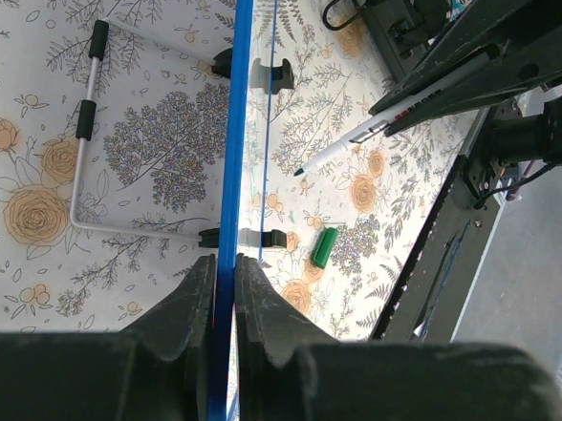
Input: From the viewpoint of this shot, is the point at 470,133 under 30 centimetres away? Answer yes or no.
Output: no
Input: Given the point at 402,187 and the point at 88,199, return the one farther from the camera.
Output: the point at 402,187
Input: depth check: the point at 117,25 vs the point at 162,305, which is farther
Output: the point at 117,25
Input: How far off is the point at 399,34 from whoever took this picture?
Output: 44.6 centimetres
